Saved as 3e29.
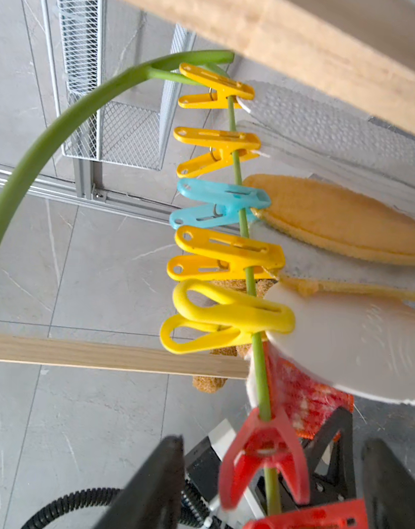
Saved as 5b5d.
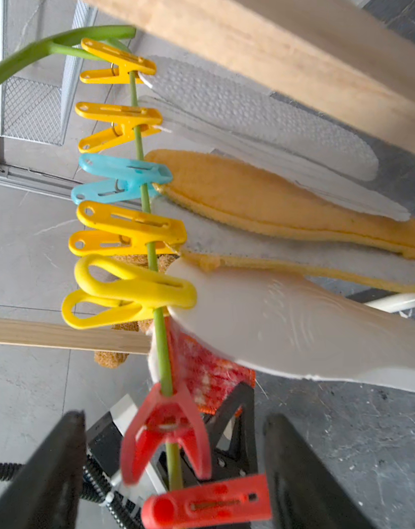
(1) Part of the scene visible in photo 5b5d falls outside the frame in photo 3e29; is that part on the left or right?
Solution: right
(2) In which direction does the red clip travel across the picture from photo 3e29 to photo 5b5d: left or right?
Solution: left
